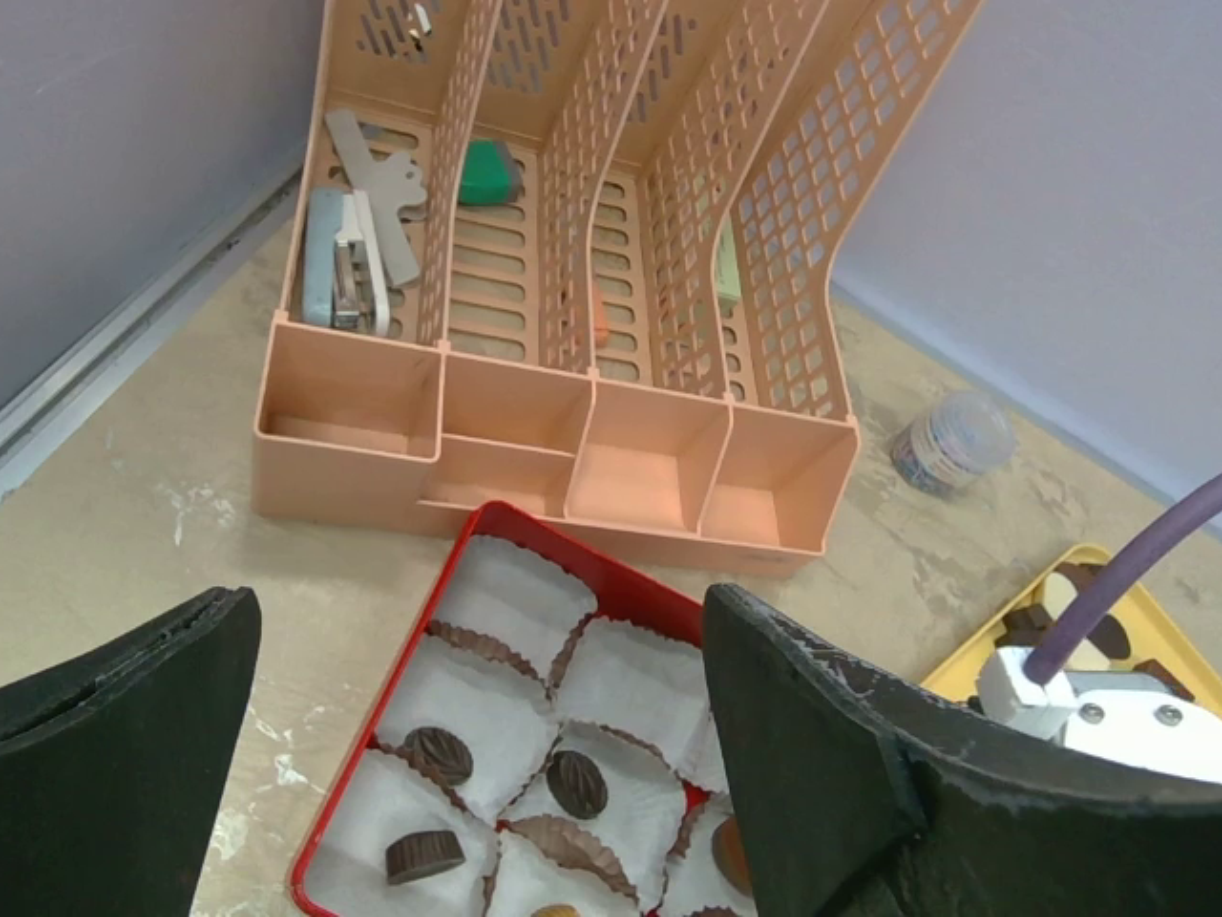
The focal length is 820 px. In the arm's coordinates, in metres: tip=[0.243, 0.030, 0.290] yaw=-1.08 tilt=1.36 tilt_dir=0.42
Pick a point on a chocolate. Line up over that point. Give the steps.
Chocolate: pixel (426, 851)
Where the gripper would land: (340, 787)
Error right in the picture ≈ 0.043 m
Error up in the picture ≈ -0.022 m
Picture right, in the arm's axes = (cos(yaw), sin(yaw)) = (cos(-1.08), sin(-1.08)) = (0.471, -0.882)
Picture up, in the arm's axes = (-sin(yaw), cos(yaw)) = (0.882, 0.471)
Move = error right × picture right + error up × picture up = 0.043 × (0.471, -0.882) + (-0.022) × (0.882, 0.471) = (0.001, -0.048) m
Target = tip + move = (0.243, 0.030) + (0.001, -0.048) = (0.244, -0.018) m
Length of the move = √(0.001² + (-0.048)²) = 0.048 m
Lined up before the move (within 0.02 m)? 0.048 ≥ 0.02, so no
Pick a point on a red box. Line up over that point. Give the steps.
Red box: pixel (646, 602)
Where the gripper would land: (340, 787)
Error right in the picture ≈ 0.148 m
Error up in the picture ≈ 0.098 m
Picture right, in the arm's axes = (cos(yaw), sin(yaw)) = (cos(-1.08), sin(-1.08)) = (0.471, -0.882)
Picture up, in the arm's axes = (-sin(yaw), cos(yaw)) = (0.882, 0.471)
Move = error right × picture right + error up × picture up = 0.148 × (0.471, -0.882) + 0.098 × (0.882, 0.471) = (0.156, -0.084) m
Target = tip + move = (0.243, 0.030) + (0.156, -0.084) = (0.399, -0.054) m
Length of the move = √(0.156² + (-0.084)²) = 0.177 m
Lined up before the move (within 0.02 m)? 0.177 ≥ 0.02, so no
